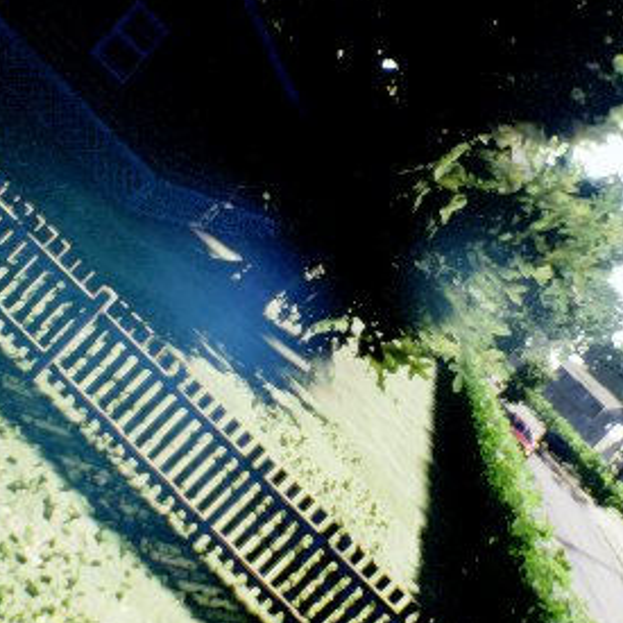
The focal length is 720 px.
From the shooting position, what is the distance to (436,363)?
4516cm

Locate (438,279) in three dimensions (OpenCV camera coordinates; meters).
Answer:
(3.11, -0.74, 17.02)

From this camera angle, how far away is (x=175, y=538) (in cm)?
783

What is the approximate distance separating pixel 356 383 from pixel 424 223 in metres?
8.59

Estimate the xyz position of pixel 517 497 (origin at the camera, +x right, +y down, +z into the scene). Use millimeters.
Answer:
(4542, 4040, 15377)

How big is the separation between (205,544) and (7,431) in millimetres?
2375

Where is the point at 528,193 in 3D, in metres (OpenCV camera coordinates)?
(4.96, -2.63, 15.90)

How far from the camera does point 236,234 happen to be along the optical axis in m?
25.3

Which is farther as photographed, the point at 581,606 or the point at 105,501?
the point at 581,606

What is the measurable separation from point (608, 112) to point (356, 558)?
1146 cm

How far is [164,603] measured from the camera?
6.84 metres

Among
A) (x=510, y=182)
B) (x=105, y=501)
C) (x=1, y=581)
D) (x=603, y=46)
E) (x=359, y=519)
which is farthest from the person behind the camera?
(x=510, y=182)

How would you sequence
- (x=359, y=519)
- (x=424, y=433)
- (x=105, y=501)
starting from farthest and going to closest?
(x=424, y=433) > (x=359, y=519) > (x=105, y=501)

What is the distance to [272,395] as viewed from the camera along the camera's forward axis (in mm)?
14309

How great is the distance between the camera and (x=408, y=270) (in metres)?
17.0

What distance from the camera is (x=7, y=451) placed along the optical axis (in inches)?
272

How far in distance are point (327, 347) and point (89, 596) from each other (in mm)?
11017

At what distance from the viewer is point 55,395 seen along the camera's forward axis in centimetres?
830

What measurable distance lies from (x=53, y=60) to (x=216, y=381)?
9163 millimetres

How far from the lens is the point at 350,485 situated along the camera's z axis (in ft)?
44.4

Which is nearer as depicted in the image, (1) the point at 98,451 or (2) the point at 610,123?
(1) the point at 98,451

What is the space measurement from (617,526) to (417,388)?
114 ft

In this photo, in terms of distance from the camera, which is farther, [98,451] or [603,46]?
[603,46]
